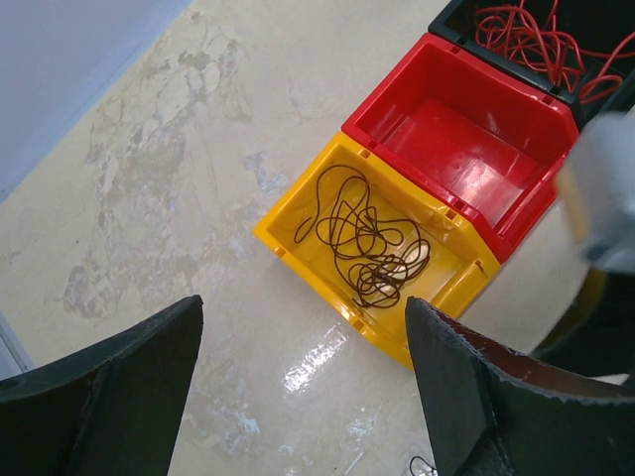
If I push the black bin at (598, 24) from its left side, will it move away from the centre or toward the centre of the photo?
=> away from the centre
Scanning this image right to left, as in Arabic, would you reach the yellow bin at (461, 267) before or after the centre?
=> before
